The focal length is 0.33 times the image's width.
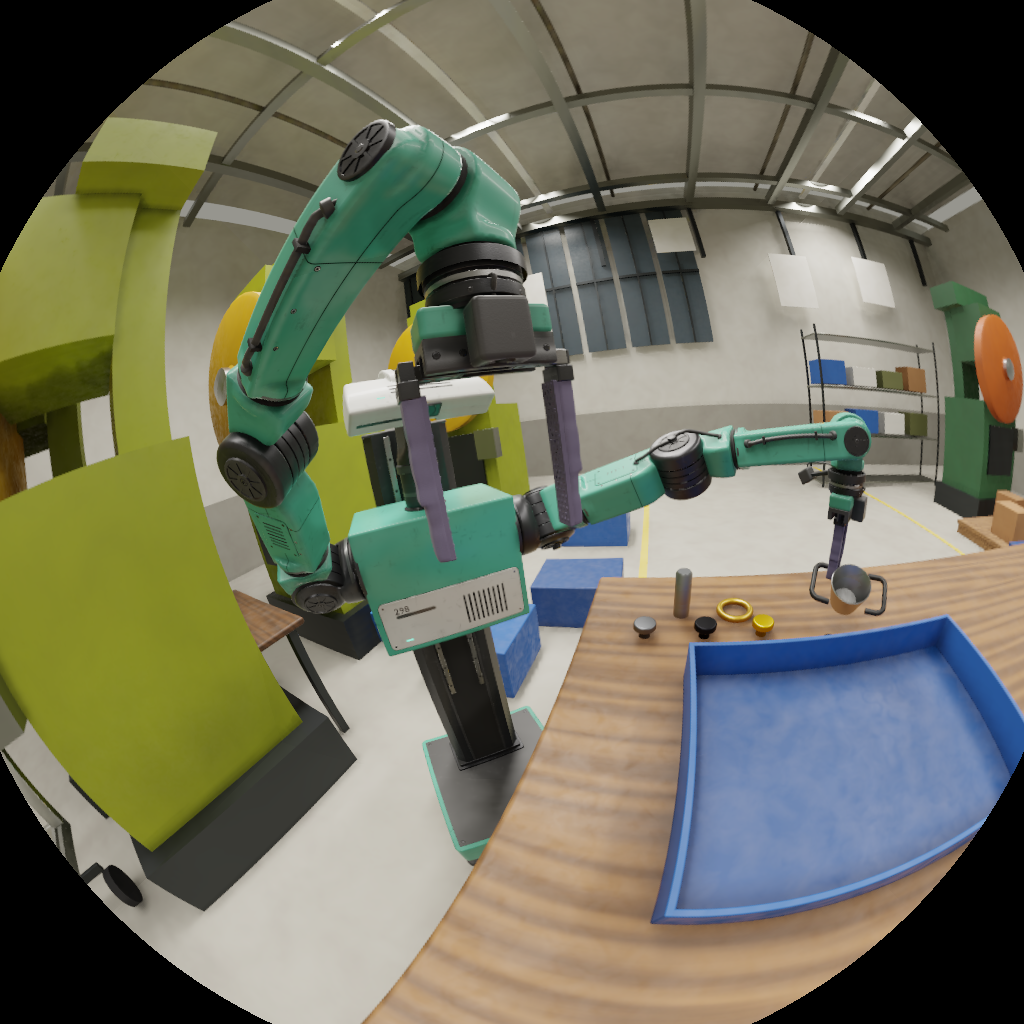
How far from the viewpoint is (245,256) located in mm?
2879

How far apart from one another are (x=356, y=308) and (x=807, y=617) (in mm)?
7090

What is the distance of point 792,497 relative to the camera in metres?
3.148

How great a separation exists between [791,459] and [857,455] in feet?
0.338

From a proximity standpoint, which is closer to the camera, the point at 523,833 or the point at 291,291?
the point at 291,291

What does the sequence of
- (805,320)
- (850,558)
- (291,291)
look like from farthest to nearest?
(805,320) → (850,558) → (291,291)

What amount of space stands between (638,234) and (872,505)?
558.4cm

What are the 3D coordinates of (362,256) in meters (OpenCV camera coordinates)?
(-0.088, -0.150, 0.147)

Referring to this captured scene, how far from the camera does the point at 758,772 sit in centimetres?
22.9

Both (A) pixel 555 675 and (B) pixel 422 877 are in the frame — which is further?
(A) pixel 555 675

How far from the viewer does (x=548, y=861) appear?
8.23 inches

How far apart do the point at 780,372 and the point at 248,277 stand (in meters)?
8.657

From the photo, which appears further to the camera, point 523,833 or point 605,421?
point 605,421

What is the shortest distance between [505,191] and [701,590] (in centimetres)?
74.2

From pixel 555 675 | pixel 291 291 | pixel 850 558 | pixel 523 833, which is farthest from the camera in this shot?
pixel 850 558

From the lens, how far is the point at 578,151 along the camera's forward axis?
2.592 meters

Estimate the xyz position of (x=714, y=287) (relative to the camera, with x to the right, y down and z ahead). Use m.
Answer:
(3.519, -3.901, 4.281)

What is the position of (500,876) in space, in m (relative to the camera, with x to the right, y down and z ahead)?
(-0.011, 0.358, 0.196)

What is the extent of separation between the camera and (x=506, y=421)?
11.197 feet

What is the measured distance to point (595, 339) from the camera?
533.2cm

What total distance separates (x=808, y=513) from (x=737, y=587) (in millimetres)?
3303

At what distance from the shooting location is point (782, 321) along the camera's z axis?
395.8 centimetres

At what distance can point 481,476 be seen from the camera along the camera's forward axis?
325.8 centimetres
